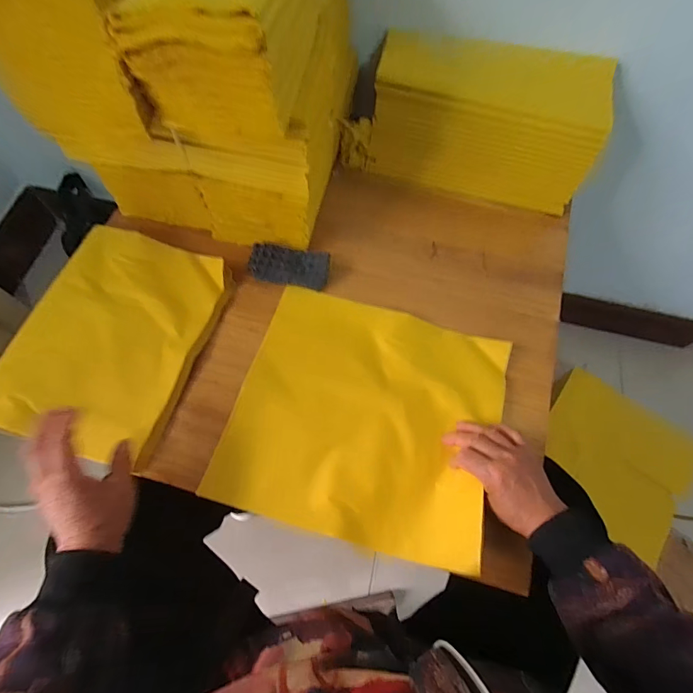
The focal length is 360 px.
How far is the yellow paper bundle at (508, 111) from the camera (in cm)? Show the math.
Edge pixels: (374, 107), (607, 141)
Physical size ≈ 34.4 cm
Size in the image = sqrt((607 - 374)^2 + (141 - 107)^2) = 235 px
Distance from the camera = focal length * physical size / size in the image = 360 * 34.4 / 235 = 52.7 cm
